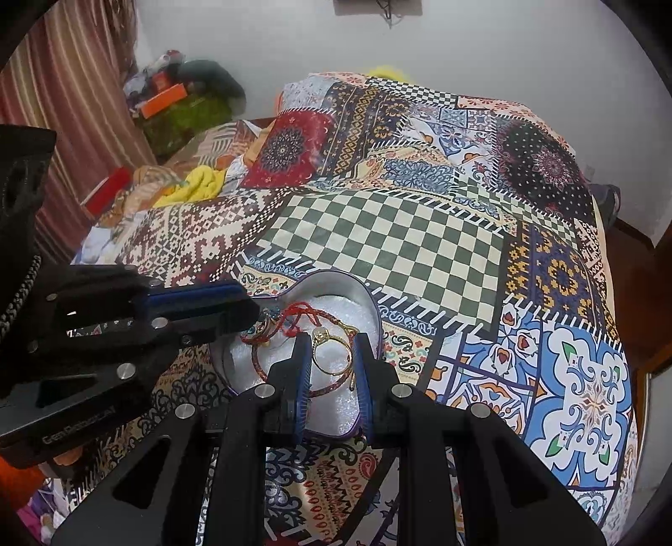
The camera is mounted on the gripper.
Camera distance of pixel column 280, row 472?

It's 0.110 metres away.

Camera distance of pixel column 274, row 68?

It's 1.100 metres away.

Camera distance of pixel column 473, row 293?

It's 0.175 metres away.

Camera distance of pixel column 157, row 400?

It's 0.137 metres away.

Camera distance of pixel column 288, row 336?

It's 0.147 metres away.

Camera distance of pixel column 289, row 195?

It's 0.253 metres away.

